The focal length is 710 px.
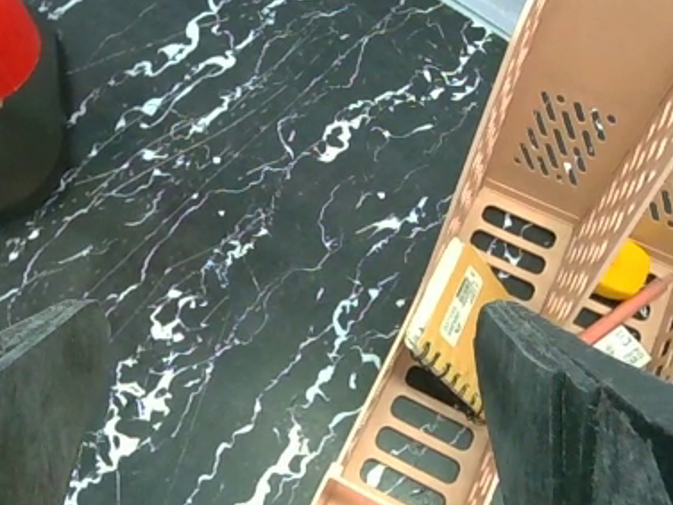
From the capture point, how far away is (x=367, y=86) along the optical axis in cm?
60.1

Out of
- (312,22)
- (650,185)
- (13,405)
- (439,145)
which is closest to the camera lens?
(13,405)

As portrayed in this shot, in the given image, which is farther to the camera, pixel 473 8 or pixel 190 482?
pixel 473 8

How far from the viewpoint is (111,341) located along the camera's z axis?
1.666ft

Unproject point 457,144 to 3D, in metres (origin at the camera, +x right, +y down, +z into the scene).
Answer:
(0.099, -0.089, 0.577)

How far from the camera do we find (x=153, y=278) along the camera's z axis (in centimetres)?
52.8

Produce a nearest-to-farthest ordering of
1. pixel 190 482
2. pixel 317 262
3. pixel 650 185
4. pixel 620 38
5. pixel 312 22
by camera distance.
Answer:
pixel 650 185
pixel 620 38
pixel 190 482
pixel 317 262
pixel 312 22

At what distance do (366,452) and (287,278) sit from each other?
0.454ft

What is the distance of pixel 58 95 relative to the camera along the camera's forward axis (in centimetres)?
58.1

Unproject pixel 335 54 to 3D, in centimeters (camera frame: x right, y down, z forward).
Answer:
(-0.1, -17.4, 61.6)

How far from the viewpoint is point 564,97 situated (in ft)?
1.402

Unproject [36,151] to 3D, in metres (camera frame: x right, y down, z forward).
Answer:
(-0.239, -0.081, 0.553)

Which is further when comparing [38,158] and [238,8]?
[238,8]

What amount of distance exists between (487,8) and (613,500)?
0.608m

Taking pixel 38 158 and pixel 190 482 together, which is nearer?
pixel 190 482

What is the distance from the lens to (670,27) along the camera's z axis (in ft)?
1.144

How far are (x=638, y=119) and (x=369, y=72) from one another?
25.6cm

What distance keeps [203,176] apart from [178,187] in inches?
0.85

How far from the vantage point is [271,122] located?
586mm

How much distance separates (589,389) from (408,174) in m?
0.478

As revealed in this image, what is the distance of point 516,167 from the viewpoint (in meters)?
0.512

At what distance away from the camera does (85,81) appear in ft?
1.977

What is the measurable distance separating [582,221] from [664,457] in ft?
1.520
